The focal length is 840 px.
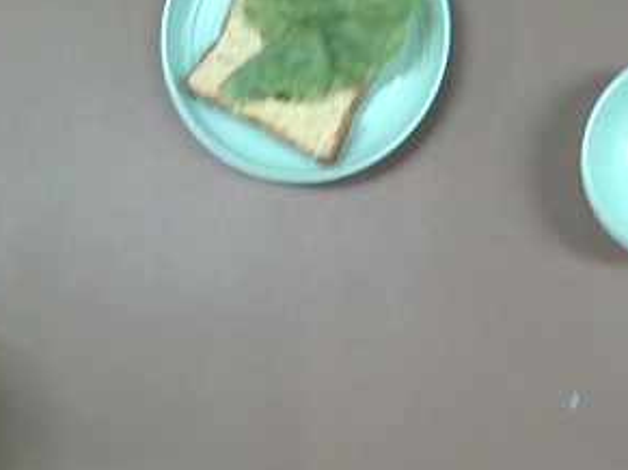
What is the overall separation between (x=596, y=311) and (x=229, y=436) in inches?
10.79

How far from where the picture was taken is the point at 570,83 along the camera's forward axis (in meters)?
0.57

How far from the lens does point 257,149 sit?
23.78 inches

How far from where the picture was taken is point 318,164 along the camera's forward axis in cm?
59.3

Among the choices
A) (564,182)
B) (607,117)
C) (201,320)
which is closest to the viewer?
(607,117)

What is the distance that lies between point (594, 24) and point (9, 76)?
1.387 ft

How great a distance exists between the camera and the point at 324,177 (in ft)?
1.92

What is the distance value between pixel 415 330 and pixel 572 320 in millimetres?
110

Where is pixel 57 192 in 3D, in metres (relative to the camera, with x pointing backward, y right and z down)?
(-0.642, -0.184, -0.029)

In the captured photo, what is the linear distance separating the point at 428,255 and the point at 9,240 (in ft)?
1.01

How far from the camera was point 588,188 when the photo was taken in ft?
1.69

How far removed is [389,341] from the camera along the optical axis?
0.58m

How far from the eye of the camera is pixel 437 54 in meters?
0.58

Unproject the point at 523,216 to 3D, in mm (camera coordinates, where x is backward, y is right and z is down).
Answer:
(-571, 146, -13)

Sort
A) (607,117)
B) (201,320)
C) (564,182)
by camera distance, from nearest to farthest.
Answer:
(607,117) < (564,182) < (201,320)

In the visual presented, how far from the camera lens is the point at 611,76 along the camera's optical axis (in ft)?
1.86

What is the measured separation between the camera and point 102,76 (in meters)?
0.64

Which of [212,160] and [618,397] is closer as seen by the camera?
[618,397]

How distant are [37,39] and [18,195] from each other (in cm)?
11.4

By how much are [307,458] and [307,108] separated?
0.799 ft

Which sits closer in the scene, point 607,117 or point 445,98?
point 607,117

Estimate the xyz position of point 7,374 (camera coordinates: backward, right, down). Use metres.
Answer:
(-0.639, -0.222, 0.103)
